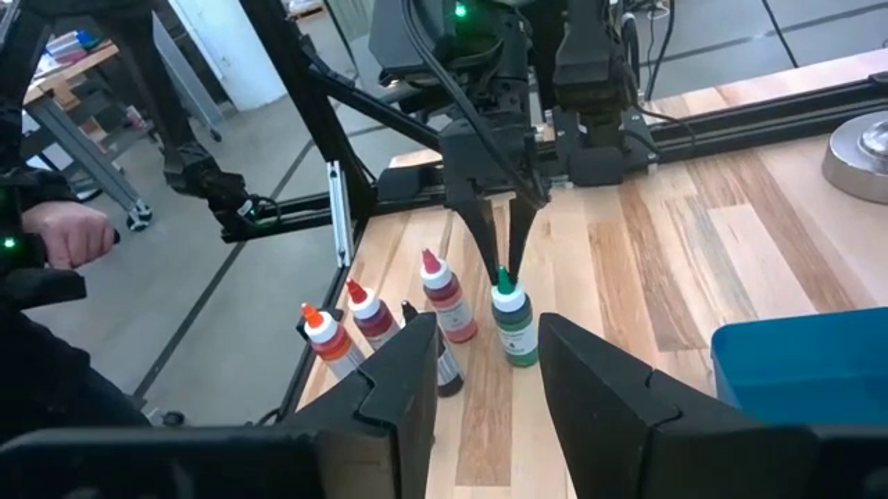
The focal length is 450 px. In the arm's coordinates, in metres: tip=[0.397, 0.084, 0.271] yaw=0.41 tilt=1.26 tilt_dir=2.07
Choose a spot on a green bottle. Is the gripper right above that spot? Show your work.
Green bottle: pixel (514, 311)
Spot straight below the gripper: below the picture
Offset right in the picture ≈ -0.005 m
Offset up in the picture ≈ 0.191 m
Picture right, in the arm's axes = (cos(yaw), sin(yaw)) = (cos(0.41), sin(0.41)) = (0.917, 0.399)
Picture up, in the arm's axes = (-sin(yaw), cos(yaw)) = (-0.399, 0.917)
Move = offset right * picture right + offset up * picture up = -0.005 * (0.917, 0.399) + 0.191 * (-0.399, 0.917) = (-0.081, 0.173) m
New position = tip + move = (0.397, 0.084) + (-0.081, 0.173) = (0.316, 0.257) m
Length of the move = sqrt((-0.081)^2 + 0.173^2) = 0.191 m
Lined up (within 0.02 m)? 0.191 >= 0.02, so no
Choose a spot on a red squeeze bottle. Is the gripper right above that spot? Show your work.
Red squeeze bottle: pixel (375, 319)
Spot straight below the gripper: below the picture
Offset right in the picture ≈ -0.136 m
Offset up in the picture ≈ 0.219 m
Picture right, in the arm's axes = (cos(yaw), sin(yaw)) = (cos(0.41), sin(0.41)) = (0.917, 0.399)
Picture up, in the arm's axes = (-sin(yaw), cos(yaw)) = (-0.399, 0.917)
Move = offset right * picture right + offset up * picture up = -0.136 * (0.917, 0.399) + 0.219 * (-0.399, 0.917) = (-0.212, 0.147) m
New position = tip + move = (0.397, 0.084) + (-0.212, 0.147) = (0.185, 0.231) m
Length of the move = sqrt((-0.212)^2 + 0.147^2) = 0.258 m
Lined up (within 0.02 m)? 0.258 >= 0.02, so no
